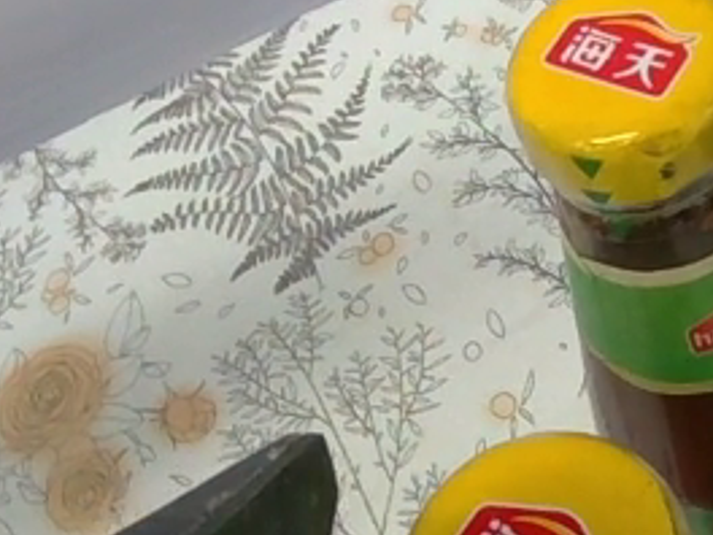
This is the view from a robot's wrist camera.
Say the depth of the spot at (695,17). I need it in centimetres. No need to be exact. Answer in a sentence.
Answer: Measured from the camera, the spot at (695,17) is 15 cm away.
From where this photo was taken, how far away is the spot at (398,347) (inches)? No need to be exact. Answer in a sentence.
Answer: The spot at (398,347) sits 15 in from the camera.
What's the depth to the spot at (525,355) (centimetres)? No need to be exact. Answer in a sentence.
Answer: From the lens, the spot at (525,355) is about 36 cm away.
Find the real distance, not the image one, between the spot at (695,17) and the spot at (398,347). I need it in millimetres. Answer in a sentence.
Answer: In the real scene, the spot at (695,17) and the spot at (398,347) are separated by 234 mm, point to point.
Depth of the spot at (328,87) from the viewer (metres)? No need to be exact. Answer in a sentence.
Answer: The spot at (328,87) lies at roughly 0.45 m from the camera.
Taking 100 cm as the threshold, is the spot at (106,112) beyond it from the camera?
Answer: no
